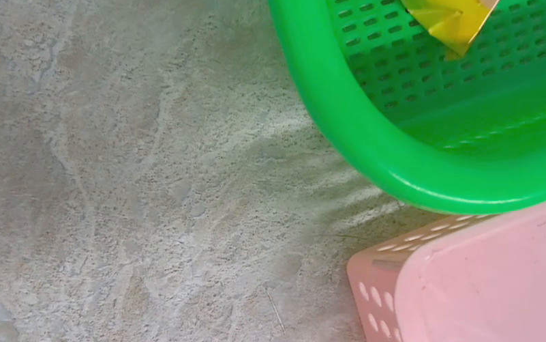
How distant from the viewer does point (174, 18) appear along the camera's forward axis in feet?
0.73

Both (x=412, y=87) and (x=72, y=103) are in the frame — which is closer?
(x=72, y=103)

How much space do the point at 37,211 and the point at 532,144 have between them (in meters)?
0.20

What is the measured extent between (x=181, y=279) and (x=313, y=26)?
12.7cm

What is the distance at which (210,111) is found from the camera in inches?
8.76

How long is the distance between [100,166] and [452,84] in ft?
0.59

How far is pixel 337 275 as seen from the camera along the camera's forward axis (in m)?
0.23

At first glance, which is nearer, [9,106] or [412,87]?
[9,106]

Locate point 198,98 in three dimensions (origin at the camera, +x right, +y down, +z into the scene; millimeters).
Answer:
(-35, -30, 222)

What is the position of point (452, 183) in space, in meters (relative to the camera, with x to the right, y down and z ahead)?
(0.054, 0.005, 0.139)

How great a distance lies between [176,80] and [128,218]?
6.4 cm

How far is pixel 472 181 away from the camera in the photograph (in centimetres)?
14.0

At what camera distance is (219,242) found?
0.22 metres

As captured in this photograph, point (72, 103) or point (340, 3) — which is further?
point (340, 3)

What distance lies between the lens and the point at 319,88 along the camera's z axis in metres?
0.14

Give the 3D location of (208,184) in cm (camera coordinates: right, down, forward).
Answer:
(-3.1, 0.8, 21.9)

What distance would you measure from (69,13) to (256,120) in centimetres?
9.3

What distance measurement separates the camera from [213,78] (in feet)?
0.73

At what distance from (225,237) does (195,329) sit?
43 millimetres

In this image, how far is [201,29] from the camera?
22.5 centimetres

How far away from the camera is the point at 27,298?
7.80 inches
